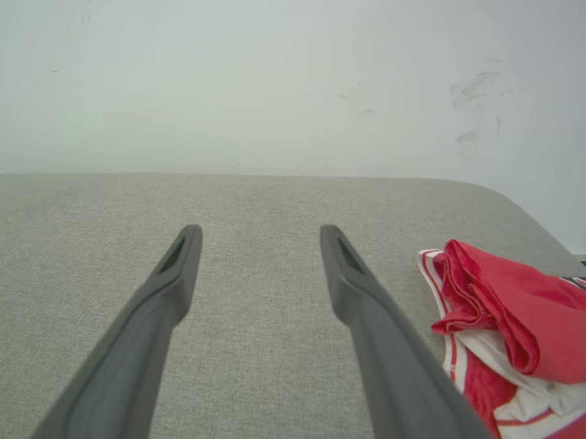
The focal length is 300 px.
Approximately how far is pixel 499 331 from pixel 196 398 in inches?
9.06

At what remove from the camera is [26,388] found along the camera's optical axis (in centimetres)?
19.9

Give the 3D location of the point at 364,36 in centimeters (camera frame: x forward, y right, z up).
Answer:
(54.2, 12.8, 33.1)

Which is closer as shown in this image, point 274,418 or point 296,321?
point 274,418

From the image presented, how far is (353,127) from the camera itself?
0.632 meters

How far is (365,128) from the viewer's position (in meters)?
0.632

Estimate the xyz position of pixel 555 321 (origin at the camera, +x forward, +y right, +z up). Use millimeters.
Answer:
(225, 186, -73)

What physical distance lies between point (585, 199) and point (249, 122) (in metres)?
0.780

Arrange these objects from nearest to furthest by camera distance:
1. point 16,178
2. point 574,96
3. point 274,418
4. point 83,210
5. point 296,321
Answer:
1. point 274,418
2. point 296,321
3. point 83,210
4. point 16,178
5. point 574,96

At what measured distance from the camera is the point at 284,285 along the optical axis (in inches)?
11.58

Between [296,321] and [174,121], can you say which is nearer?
[296,321]

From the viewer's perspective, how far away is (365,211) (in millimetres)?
416

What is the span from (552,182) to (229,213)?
726 millimetres

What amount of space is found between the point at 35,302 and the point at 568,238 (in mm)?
1065

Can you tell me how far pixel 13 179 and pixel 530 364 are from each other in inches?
29.27

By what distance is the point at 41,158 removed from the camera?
0.665 metres

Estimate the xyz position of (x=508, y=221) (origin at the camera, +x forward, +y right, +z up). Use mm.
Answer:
(422, 286, -3)

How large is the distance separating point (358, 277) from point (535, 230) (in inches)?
17.70

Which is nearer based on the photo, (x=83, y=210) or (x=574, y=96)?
(x=83, y=210)

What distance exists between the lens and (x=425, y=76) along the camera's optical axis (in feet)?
1.902

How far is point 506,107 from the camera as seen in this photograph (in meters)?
0.610

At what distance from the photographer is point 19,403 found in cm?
19.2

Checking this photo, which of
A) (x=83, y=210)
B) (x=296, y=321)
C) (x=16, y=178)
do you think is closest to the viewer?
(x=296, y=321)
